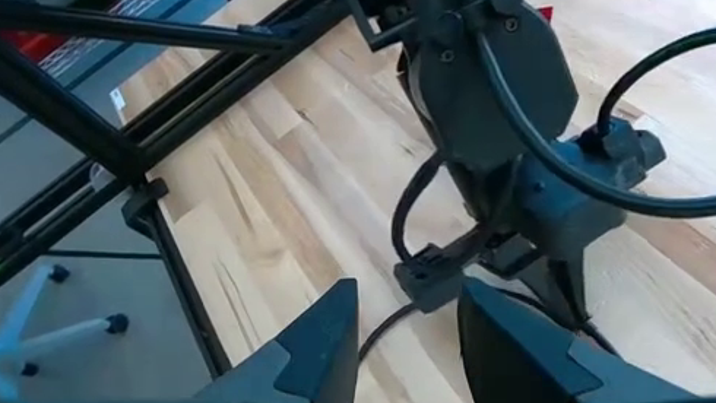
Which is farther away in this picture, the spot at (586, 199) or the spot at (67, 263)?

the spot at (67, 263)

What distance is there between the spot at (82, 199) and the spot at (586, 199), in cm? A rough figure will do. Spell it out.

fifty-five centimetres

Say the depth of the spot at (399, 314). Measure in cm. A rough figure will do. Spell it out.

thirty-eight centimetres

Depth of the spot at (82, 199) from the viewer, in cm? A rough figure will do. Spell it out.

fifty-six centimetres

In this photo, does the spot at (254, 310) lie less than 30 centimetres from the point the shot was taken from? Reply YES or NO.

NO

